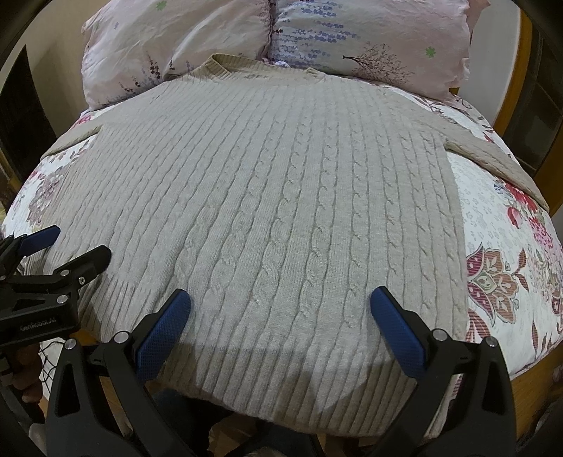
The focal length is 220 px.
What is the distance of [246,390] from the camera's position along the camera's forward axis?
0.304ft

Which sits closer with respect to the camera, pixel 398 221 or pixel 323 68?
pixel 398 221

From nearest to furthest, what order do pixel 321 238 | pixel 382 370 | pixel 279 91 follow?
pixel 382 370 < pixel 321 238 < pixel 279 91

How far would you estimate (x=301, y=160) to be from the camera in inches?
6.93

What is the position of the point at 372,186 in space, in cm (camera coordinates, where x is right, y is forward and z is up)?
(7.3, 15.9, 3.5)

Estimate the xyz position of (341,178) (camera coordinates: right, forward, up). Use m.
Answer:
(0.049, 0.164, 0.041)

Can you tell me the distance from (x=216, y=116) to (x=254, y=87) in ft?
0.306

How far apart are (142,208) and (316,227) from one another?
0.475 ft

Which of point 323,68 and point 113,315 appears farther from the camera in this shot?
point 323,68

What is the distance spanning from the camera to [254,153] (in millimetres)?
184

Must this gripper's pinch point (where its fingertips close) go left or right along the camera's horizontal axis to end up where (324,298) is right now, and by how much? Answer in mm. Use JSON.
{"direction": "right", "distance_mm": 24}

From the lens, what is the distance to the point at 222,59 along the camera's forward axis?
0.982 ft

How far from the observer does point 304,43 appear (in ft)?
0.923

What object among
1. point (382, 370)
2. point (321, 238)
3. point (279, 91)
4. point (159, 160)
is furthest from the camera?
point (279, 91)

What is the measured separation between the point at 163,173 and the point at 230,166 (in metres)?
0.069

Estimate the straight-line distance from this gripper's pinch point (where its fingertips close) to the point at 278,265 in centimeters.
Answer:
1.5

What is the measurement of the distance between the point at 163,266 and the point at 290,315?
3.53 inches

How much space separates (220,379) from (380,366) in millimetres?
89

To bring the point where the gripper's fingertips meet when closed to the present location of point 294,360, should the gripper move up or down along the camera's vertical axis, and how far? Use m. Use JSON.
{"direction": "down", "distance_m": 0.034}

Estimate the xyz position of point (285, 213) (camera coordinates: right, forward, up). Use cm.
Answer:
(0.3, 14.9, 1.1)

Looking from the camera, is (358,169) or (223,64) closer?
(358,169)

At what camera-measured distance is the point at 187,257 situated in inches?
5.26

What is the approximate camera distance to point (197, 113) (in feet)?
0.783

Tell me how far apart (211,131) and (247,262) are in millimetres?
159

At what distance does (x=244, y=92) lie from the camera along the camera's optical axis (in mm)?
261

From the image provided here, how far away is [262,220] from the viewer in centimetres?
14.7

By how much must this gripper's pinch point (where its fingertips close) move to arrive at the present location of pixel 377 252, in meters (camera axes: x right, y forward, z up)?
(0.062, 0.001, 0.021)
